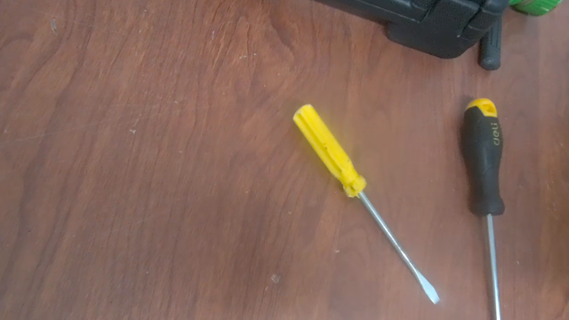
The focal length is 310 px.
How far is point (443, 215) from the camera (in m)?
0.24
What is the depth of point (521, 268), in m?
0.25
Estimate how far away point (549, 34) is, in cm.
31.6
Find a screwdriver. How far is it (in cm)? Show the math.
Location: (306, 119)
Opposite edges: (299, 109), (438, 302)
Apparent span = sqrt((438 - 299)**2 + (302 - 109)**2) = 238 px
True span ~ 16.4 cm
Distance = focal length * true span / apparent span = 310 * 16.4 / 238 = 21.4 cm
